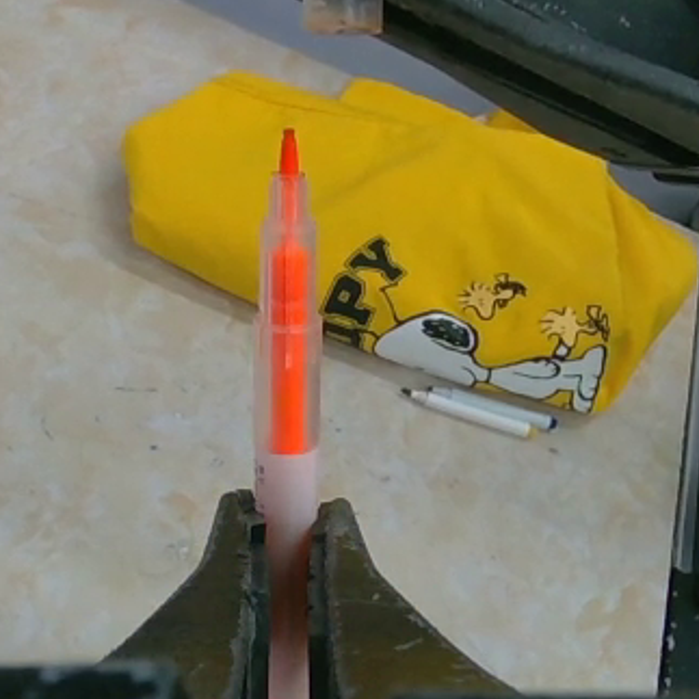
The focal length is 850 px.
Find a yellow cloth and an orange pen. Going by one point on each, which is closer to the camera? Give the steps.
Yellow cloth: at (490, 260), depth: about 51.9 cm
Orange pen: at (288, 319), depth: about 11.7 cm
Comparison: 11.7 < 51.9
Closer to the camera: orange pen
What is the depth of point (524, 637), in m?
0.455
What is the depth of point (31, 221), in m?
0.533
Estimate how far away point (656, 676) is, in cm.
46.0
